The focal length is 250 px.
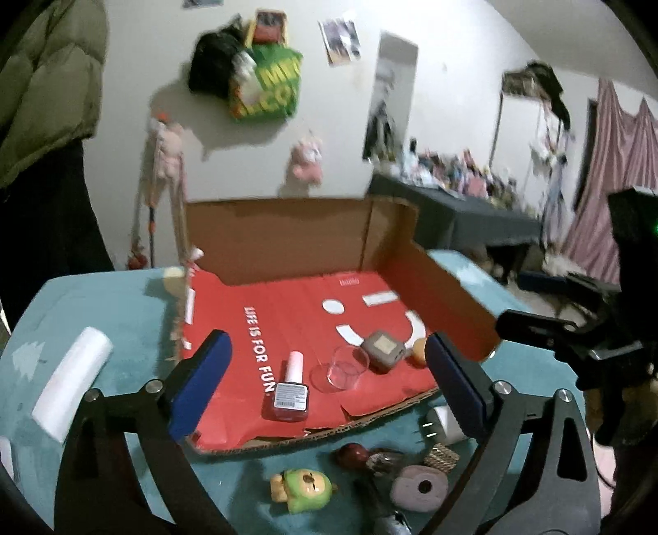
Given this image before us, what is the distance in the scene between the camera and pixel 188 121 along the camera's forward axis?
95.3 centimetres

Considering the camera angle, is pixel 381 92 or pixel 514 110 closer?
pixel 381 92

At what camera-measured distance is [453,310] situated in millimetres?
338

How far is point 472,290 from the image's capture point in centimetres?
46.4

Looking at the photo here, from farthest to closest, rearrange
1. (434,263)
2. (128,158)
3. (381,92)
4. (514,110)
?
(514,110) > (381,92) > (128,158) > (434,263)

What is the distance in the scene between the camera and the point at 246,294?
364mm

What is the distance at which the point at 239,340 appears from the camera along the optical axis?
285 millimetres

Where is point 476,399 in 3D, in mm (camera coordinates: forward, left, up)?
(62, -48, -44)

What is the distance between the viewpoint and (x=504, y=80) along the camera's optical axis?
1397mm

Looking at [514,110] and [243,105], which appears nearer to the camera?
[243,105]

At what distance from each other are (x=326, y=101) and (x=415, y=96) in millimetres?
625

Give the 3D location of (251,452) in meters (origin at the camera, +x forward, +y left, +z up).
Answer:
(0.172, 0.067, -0.168)

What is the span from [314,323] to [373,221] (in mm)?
194

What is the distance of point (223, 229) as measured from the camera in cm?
32.7

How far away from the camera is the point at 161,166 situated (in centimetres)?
93.0

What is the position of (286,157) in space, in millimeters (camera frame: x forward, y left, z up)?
(1247, 211, 553)

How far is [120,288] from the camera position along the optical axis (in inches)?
12.57

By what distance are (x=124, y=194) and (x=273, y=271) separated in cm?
119.4

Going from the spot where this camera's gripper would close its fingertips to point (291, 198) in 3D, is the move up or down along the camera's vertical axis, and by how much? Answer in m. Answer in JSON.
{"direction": "up", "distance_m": 0.123}

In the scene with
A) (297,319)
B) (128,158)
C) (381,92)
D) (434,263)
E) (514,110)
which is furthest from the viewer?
(514,110)

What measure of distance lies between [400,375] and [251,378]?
0.17 m

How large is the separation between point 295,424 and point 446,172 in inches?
65.61

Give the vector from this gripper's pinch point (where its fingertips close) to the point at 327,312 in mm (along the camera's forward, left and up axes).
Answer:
(223, -2, -36)

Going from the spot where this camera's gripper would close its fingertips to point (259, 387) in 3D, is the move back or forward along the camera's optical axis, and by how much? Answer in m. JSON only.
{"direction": "forward", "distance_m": 0.104}

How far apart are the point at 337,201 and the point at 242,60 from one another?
0.90m

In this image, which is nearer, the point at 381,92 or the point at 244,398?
the point at 244,398

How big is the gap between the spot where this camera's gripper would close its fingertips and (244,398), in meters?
0.15
